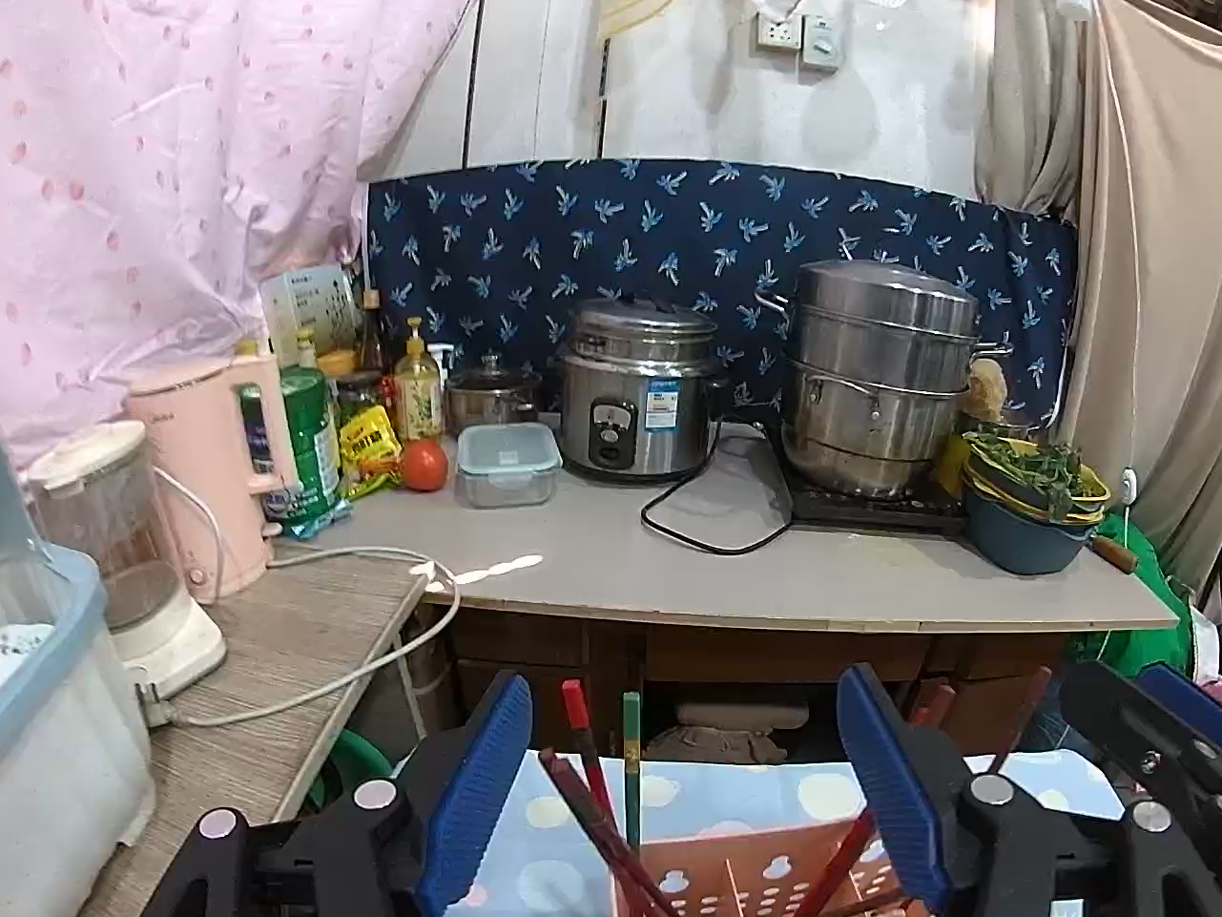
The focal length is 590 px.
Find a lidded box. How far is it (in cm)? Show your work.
Position in the image: (506, 463)
Endpoints: (456, 467), (561, 462)
Apparent size = sqrt((561 - 456)**2 + (467 - 462)**2) = 105 px
Physical size ~ 14.7 cm
Depth = focal length * physical size / apparent size = 590 * 14.7 / 105 = 82.6 cm
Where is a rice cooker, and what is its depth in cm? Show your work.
Position in the image: (637, 396)
Endpoints: (561, 387), (710, 397)
Apparent size = sqrt((710 - 561)**2 + (397 - 387)**2) = 149 px
Physical size ~ 22.5 cm
Depth = focal length * physical size / apparent size = 590 * 22.5 / 149 = 89.1 cm
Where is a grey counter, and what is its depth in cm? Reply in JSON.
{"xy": [776, 568], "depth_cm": 71.9}
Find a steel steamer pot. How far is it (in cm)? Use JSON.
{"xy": [880, 377], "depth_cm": 73.2}
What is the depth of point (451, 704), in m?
0.843
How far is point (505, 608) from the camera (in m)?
0.616
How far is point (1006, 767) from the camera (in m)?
0.463
